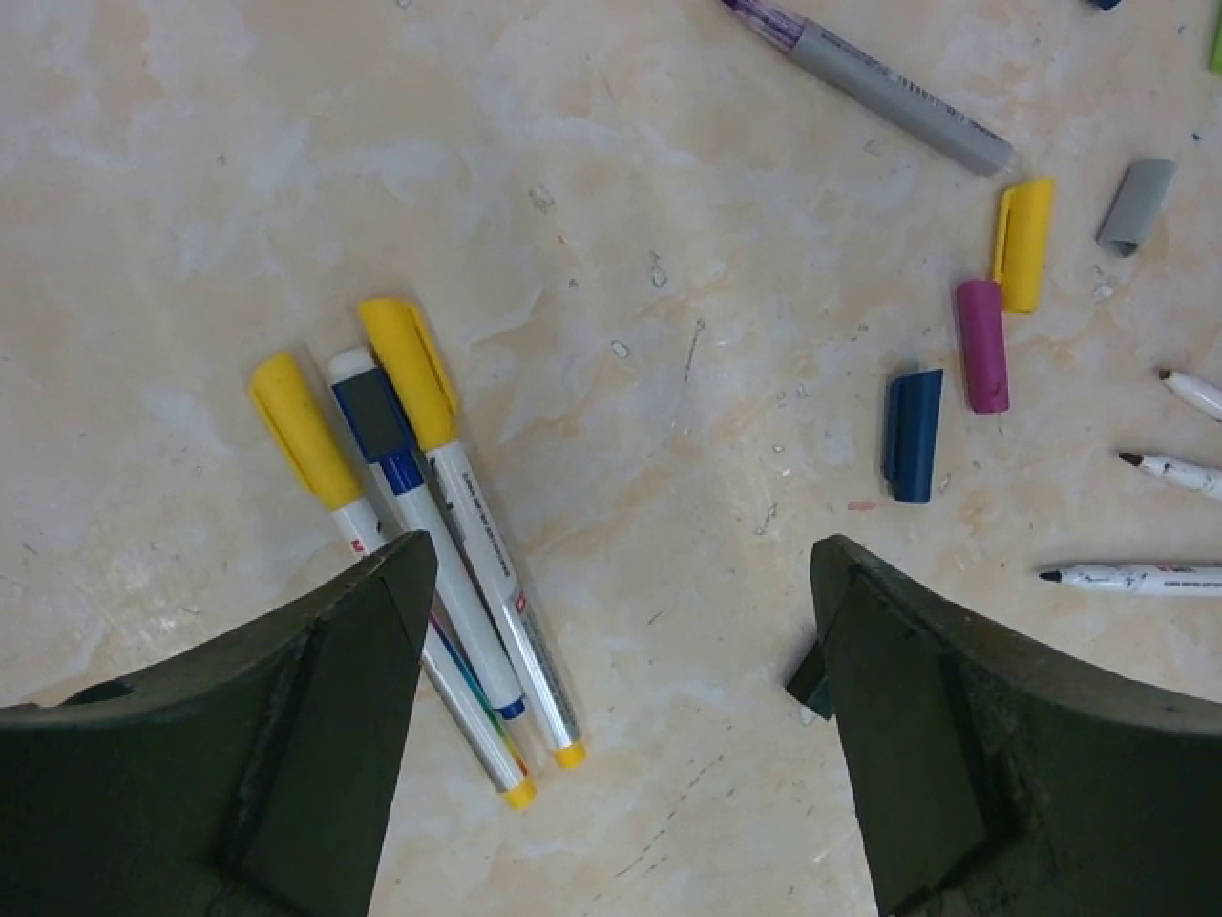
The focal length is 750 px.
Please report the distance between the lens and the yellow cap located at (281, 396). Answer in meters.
0.189 m
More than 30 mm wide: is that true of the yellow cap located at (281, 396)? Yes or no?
no
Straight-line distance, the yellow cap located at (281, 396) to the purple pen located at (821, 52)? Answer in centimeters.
17.8 cm
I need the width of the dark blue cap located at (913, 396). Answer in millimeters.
14 mm
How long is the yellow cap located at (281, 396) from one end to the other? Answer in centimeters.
4.1 cm
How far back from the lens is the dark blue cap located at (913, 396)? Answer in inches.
8.9 in
